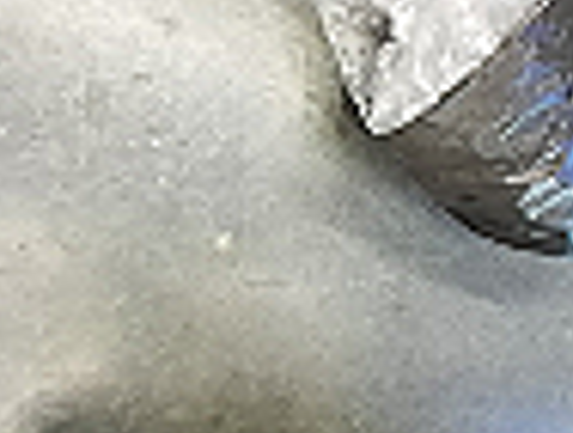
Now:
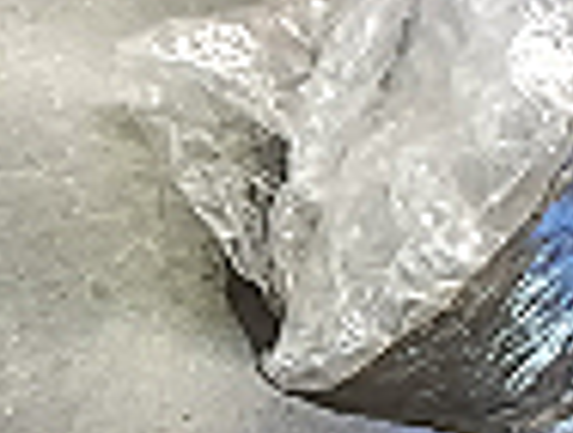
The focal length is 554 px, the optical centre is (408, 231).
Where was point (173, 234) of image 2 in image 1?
[312, 77]
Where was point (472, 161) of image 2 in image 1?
[493, 2]
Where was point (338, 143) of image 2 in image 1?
[424, 3]
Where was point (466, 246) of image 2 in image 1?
[484, 43]
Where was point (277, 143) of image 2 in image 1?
[386, 19]
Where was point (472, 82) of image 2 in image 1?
out of view
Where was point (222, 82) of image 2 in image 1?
out of view
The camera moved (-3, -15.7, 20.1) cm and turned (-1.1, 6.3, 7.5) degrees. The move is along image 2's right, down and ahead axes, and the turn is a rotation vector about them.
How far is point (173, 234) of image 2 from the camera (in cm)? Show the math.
Match in image 1: (312, 77)
Lens distortion: small
With the camera's turn undone = (312, 77) rotated by (1.1, -6.3, -7.5) degrees = (226, 79)
Disparity in y = 79 - 234 = -155 px
Pixels from centre = 79 - 231 = -152 px
Depth = (focal length * move down - pixels from centre * move ahead) / disparity = (554 * (-15.7) - (-152) * 20.1) / (-155) = (-8697.8 - (-3055.2)) / (-155) = -5642.6 / (-155) = 36.4 cm
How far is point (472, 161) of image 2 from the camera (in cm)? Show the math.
Match in image 1: (493, 2)
Lens distortion: small
With the camera's turn undone = (493, 2) rotated by (1.1, -6.3, -7.5) degrees = (401, -14)
Disparity in y = -14 - 161 = -175 px
Pixels from centre = -14 - 231 = -245 px
Depth = (focal length * move down - pixels from centre * move ahead) / disparity = (554 * (-15.7) - (-245) * 20.1) / (-175) = (-8697.8 - (-4924.5)) / (-175) = -3773.3 / (-175) = 21.6 cm
